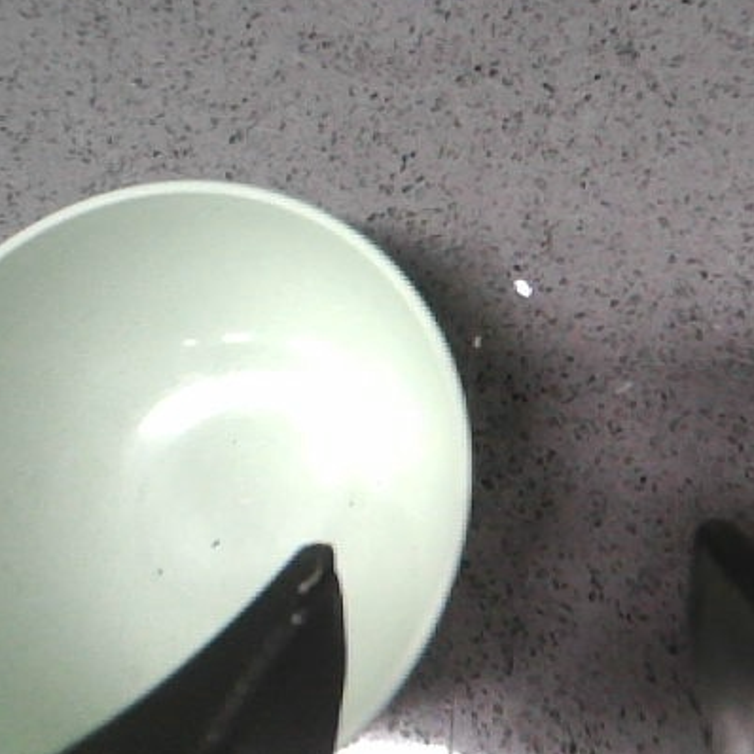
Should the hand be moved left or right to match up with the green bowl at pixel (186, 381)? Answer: Left
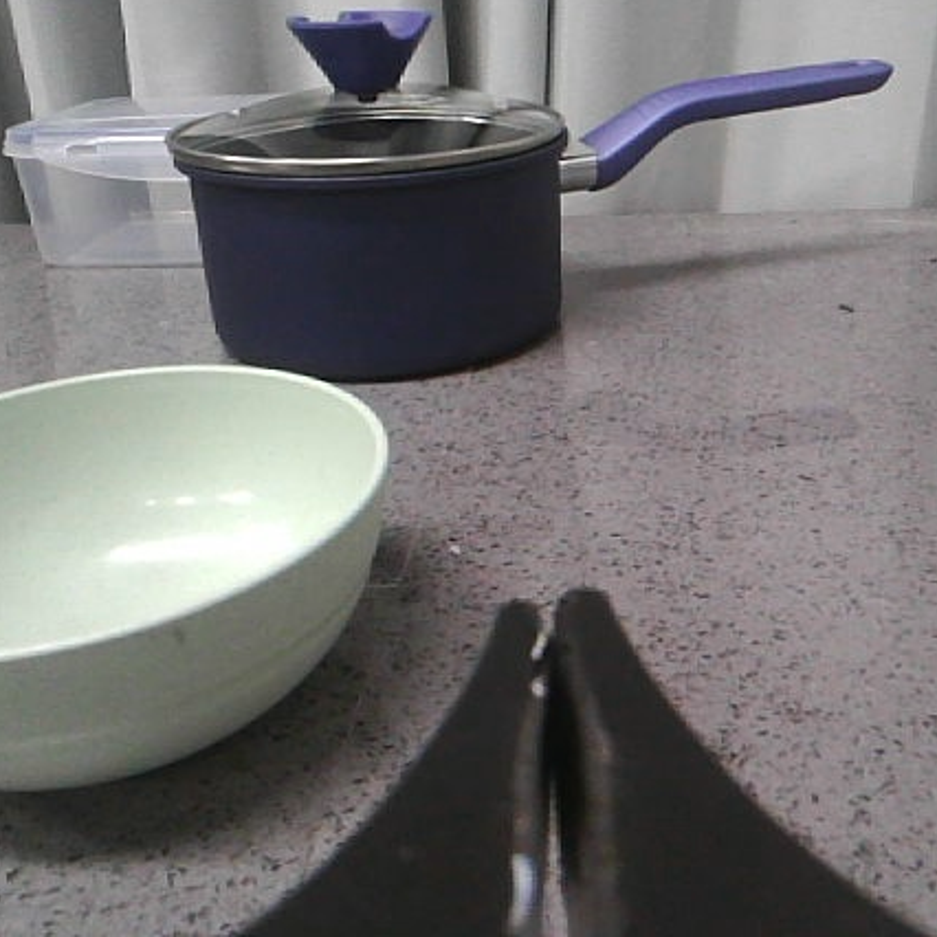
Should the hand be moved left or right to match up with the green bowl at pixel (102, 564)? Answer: Left
